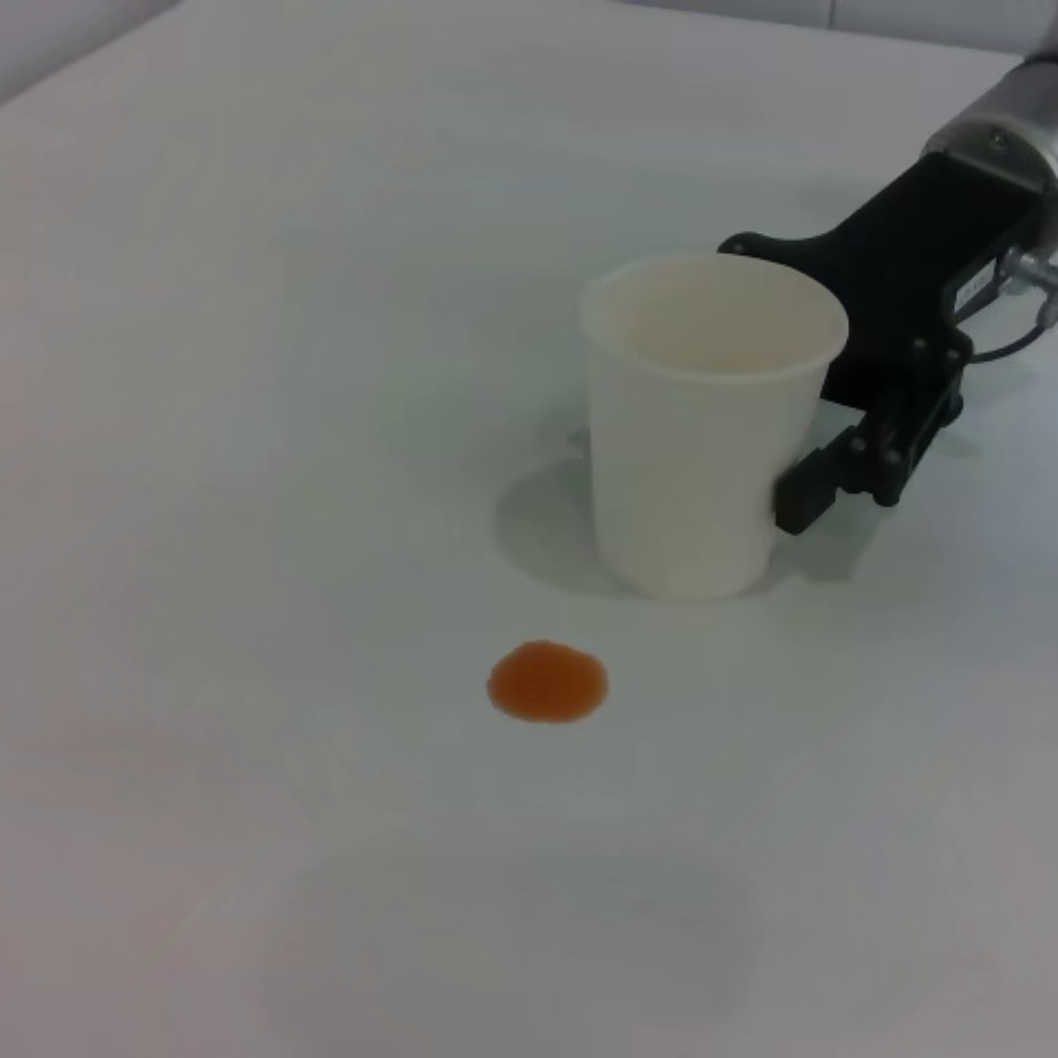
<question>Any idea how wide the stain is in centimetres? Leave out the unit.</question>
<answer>3.2</answer>
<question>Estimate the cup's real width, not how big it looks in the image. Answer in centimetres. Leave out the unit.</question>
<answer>6.0</answer>
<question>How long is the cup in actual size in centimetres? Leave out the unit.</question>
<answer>9.9</answer>
